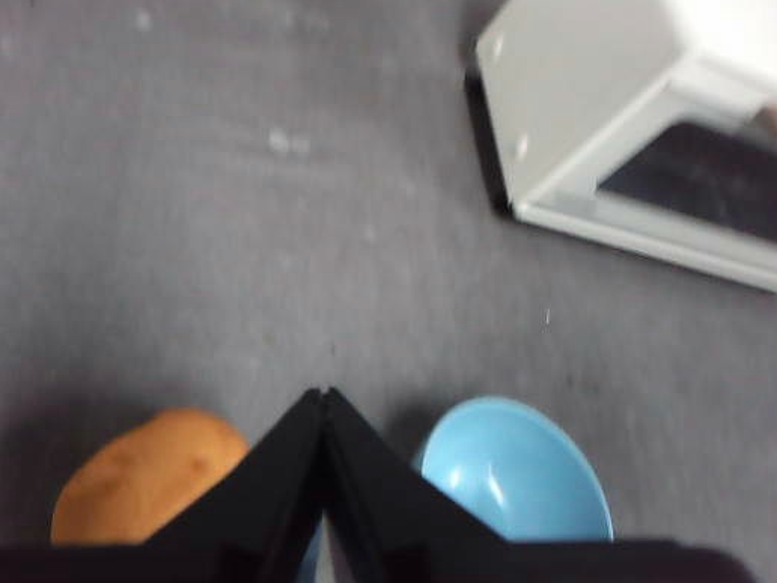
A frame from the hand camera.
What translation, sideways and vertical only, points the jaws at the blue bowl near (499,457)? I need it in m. right: 0.107 m; down: 0.180 m
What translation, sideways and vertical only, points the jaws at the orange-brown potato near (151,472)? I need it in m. left: 0.072 m; down: 0.108 m
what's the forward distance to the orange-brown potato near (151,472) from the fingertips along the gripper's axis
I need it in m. 0.135 m
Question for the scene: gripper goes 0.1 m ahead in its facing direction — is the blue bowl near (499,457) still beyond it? yes
